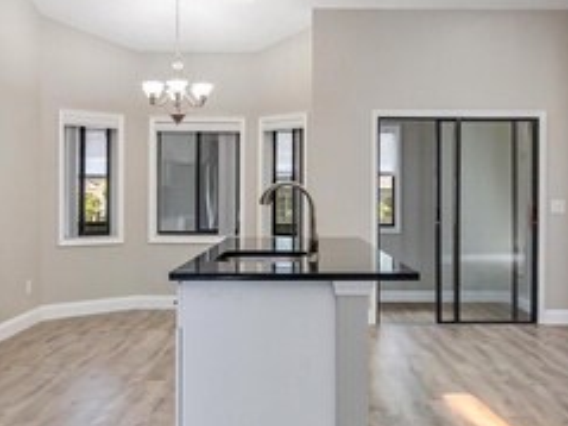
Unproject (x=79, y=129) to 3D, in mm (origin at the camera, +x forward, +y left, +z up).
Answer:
(7529, 2206, 907)

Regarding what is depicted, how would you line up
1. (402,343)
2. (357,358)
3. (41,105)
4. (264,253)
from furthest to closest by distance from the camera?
(41,105), (402,343), (264,253), (357,358)

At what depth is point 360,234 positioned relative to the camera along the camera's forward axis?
6565 mm

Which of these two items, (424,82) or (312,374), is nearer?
(312,374)

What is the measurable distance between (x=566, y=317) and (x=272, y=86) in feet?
12.9

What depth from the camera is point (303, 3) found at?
21.6 ft

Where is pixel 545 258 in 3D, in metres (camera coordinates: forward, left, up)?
(6.60, -2.52, -0.43)

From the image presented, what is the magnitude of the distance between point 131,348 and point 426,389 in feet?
8.18

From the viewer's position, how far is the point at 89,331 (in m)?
6.43

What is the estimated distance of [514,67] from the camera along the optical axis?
21.7ft

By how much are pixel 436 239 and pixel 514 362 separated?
1.81m

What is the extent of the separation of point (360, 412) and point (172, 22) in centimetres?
531

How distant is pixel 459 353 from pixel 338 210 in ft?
6.07

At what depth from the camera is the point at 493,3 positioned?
6484 millimetres

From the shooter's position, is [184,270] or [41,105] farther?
[41,105]

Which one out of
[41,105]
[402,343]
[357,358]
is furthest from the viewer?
[41,105]

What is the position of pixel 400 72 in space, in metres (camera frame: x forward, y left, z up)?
(6.66, -1.14, 1.37)

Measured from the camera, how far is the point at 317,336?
2737 mm

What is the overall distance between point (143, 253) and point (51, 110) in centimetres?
184

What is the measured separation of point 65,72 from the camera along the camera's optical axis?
7217 millimetres

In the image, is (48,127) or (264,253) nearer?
(264,253)

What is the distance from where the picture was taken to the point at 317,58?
6.66 metres

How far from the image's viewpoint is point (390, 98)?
21.8ft
